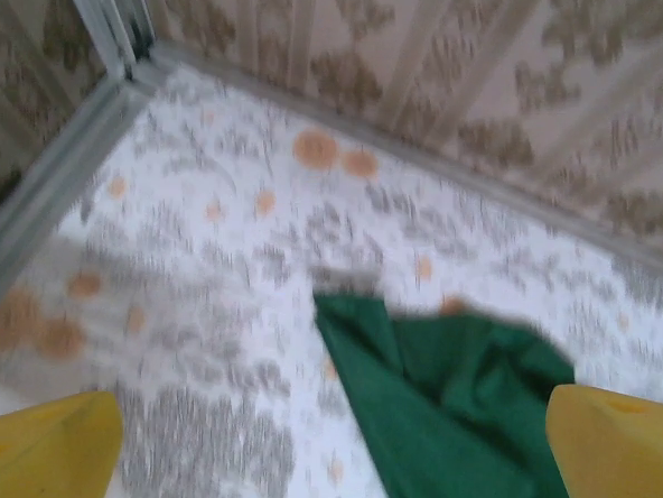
Tell me if the spot at pixel 333,431 is beyond 10 centimeters from the camera.
Answer:
yes
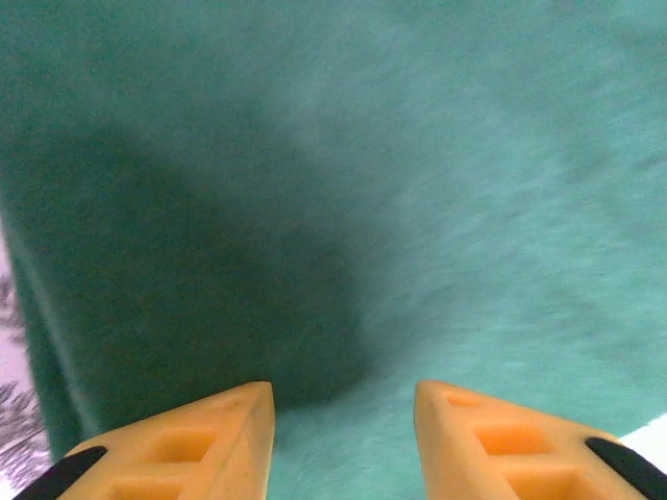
Tell me if the spot at pixel 650,35 is beyond 26 centimeters from the camera.
Answer:
no
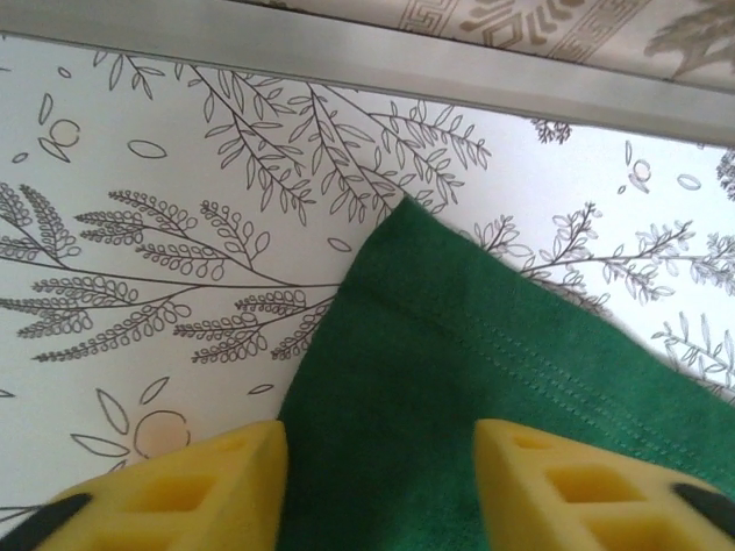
Tell me if the spot at pixel 55,465 is beyond 20 centimeters from the camera.
Answer:
no
